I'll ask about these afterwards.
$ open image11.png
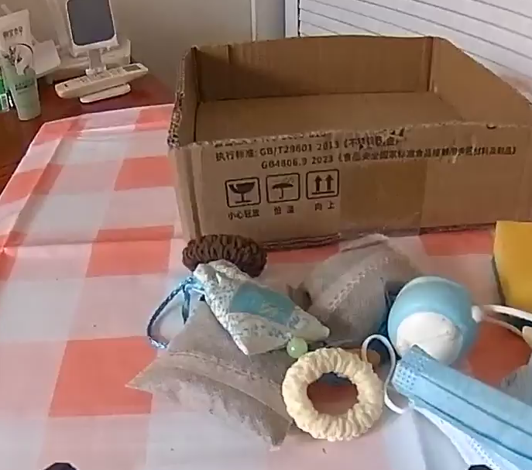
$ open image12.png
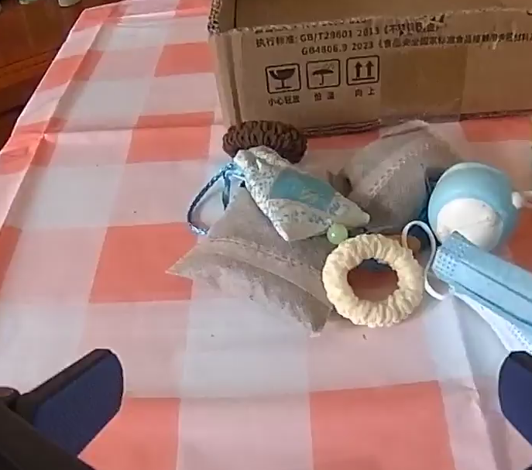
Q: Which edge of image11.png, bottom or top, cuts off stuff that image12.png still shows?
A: bottom
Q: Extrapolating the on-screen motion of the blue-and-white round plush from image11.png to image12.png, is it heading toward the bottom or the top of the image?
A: the top
